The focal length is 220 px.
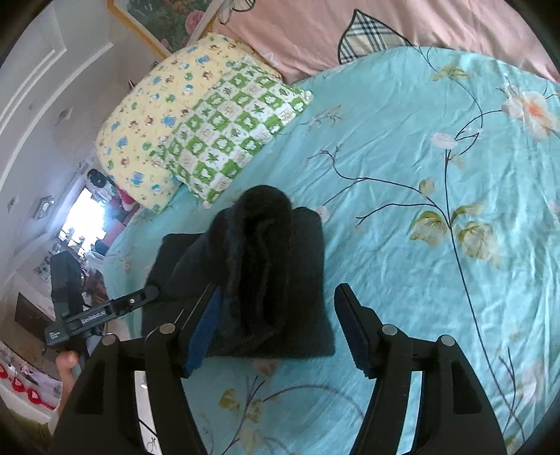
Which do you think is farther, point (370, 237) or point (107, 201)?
point (107, 201)

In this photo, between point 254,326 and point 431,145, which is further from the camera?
point 431,145

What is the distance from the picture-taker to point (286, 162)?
330mm

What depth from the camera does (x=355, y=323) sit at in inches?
3.16

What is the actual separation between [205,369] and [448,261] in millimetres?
252

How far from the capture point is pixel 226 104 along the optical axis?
404 mm

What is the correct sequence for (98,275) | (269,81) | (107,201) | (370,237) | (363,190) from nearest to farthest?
(370,237)
(363,190)
(269,81)
(107,201)
(98,275)

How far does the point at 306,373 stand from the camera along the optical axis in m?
0.14

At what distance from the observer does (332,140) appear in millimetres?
286

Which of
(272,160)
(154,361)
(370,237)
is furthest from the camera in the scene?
(272,160)

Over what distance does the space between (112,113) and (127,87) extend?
7.751 feet

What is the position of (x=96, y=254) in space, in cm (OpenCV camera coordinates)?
(-375.7, 47.9, 324.8)

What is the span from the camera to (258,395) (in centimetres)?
14.5

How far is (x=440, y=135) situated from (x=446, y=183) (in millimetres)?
75

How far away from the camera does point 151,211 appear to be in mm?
546

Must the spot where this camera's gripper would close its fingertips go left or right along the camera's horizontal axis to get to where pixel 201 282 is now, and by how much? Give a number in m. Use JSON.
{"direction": "left", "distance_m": 0.069}

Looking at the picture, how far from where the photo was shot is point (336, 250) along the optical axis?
7.50 inches

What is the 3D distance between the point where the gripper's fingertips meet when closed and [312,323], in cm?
3.2

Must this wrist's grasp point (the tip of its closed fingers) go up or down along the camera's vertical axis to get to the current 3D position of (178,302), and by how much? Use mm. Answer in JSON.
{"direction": "down", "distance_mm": 37}

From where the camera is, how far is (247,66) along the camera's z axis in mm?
412

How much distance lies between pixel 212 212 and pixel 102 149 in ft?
1.36

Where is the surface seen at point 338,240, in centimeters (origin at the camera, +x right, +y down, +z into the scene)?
(5.6, 0.8, 19.4)

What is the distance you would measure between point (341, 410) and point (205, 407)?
0.473ft

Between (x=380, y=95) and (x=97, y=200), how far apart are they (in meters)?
3.30

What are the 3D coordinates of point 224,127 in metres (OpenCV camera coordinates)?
(-0.116, -0.220, 0.412)

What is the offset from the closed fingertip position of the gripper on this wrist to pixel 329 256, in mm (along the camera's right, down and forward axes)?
(45, -14, 62)

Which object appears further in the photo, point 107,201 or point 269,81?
point 107,201
